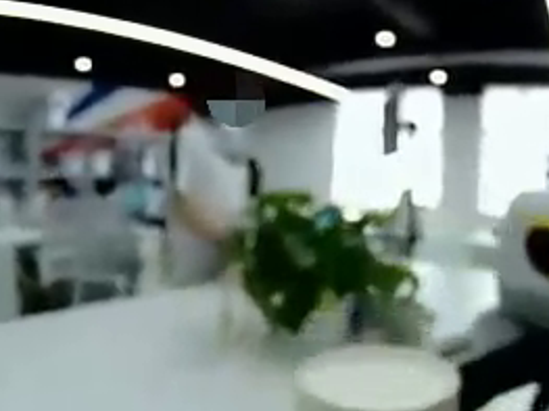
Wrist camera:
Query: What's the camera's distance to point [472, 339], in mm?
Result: The depth is 198 mm.
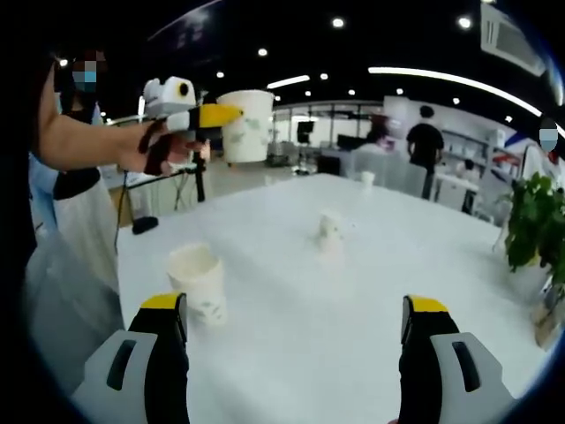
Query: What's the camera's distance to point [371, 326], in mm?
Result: The depth is 222 mm.
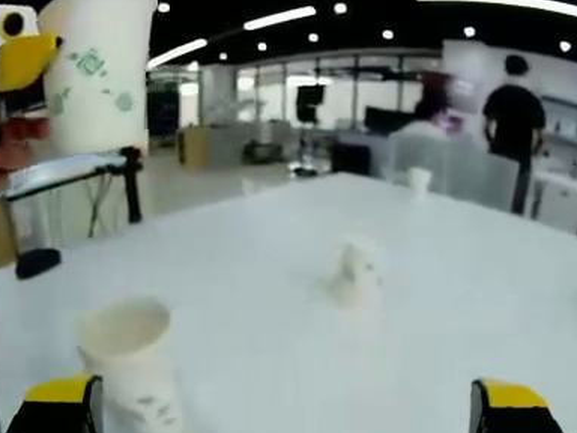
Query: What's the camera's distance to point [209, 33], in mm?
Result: The depth is 5068 mm.
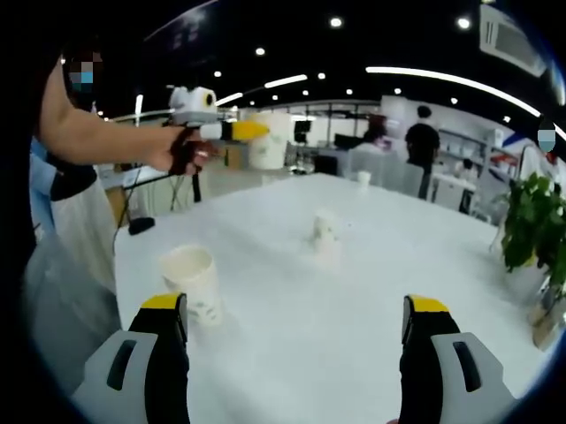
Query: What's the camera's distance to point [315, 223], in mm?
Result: The depth is 402 mm.
